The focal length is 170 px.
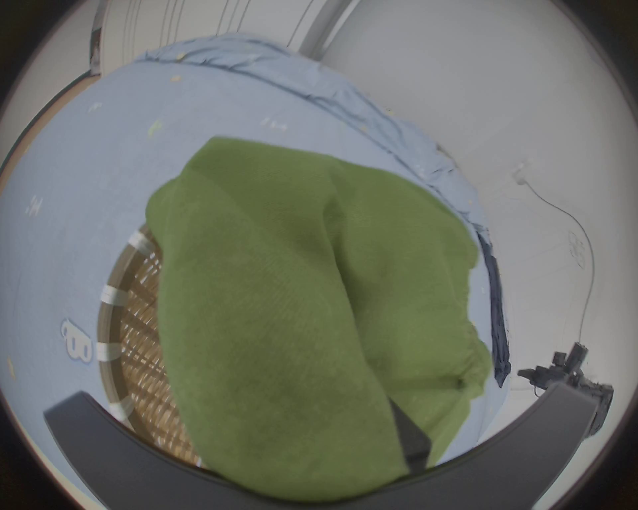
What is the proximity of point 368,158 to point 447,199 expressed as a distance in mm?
444

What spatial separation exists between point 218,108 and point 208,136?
3.84 inches

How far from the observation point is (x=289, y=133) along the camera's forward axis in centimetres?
27.5

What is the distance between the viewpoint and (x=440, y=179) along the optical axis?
1.717 feet

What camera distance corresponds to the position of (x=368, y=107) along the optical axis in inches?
16.27

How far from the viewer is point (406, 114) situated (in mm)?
1067

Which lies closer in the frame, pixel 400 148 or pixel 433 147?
pixel 400 148

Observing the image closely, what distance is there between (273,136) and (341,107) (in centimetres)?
29.2

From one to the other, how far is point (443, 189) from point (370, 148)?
1.203ft

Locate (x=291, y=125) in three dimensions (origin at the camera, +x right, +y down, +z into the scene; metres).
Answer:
(-0.053, -0.259, 0.289)

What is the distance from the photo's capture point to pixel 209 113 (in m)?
0.213

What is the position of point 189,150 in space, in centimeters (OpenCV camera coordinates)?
(-17.5, -14.2, 17.6)

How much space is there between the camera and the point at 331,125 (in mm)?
357

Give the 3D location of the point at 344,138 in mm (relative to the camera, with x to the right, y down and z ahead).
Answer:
(61, -276, 357)

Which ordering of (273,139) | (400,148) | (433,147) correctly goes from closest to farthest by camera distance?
(273,139)
(400,148)
(433,147)

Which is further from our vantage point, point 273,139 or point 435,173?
point 435,173

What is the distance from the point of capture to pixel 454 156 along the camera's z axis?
125.8 cm

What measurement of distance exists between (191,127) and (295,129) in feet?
0.610

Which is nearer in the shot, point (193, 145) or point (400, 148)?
point (193, 145)

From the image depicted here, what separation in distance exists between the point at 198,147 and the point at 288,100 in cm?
29.0

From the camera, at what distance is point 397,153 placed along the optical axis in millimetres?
458

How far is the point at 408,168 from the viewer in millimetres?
481

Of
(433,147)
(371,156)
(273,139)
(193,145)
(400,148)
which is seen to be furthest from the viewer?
(433,147)
